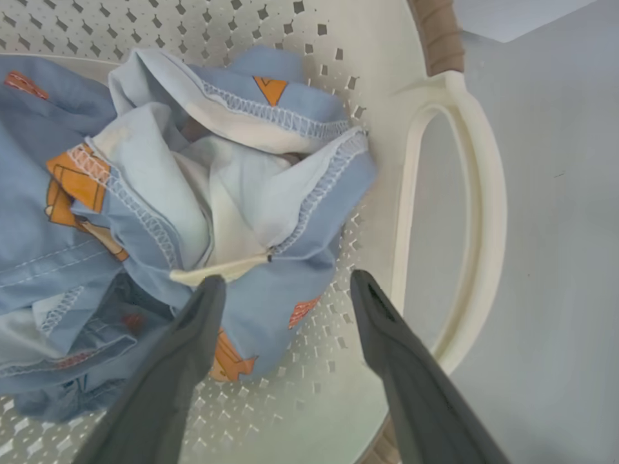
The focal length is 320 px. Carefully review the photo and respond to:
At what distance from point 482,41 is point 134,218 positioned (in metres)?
0.309

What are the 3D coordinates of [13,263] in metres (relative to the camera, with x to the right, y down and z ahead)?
(-0.120, 0.013, 0.120)

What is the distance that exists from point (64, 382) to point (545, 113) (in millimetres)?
426

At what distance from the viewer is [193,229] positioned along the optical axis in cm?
11.4

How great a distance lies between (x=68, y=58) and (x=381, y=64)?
165 millimetres

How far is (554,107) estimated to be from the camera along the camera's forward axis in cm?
30.5

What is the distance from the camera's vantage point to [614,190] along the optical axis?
35.0cm

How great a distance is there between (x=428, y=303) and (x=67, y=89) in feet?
0.976

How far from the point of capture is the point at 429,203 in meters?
0.270

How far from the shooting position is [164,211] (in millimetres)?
111

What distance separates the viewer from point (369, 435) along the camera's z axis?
11.7cm

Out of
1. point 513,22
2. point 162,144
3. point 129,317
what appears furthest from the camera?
point 513,22

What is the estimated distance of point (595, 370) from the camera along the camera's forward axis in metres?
0.370

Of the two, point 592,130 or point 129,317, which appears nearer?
point 129,317

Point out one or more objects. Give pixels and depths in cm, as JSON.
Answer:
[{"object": "basket", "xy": [376, 64], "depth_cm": 11.0}, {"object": "clothes", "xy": [110, 193], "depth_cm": 11.2}, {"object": "side handle", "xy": [485, 193], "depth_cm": 8.5}]

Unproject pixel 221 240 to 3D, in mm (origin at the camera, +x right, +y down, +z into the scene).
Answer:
(-31, 3, 113)

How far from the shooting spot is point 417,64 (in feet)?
0.315

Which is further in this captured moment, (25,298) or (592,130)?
(592,130)
